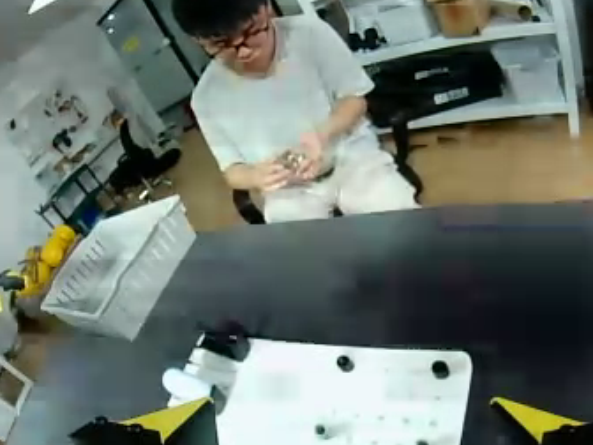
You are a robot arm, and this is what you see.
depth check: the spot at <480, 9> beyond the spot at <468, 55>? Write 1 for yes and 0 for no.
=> 0
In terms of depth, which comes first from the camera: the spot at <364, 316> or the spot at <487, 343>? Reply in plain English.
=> It looks like the spot at <487, 343> is nearer.
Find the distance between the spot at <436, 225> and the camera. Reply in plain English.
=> The camera is 37 centimeters from the spot at <436, 225>.
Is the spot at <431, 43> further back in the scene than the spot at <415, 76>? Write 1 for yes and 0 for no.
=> 0
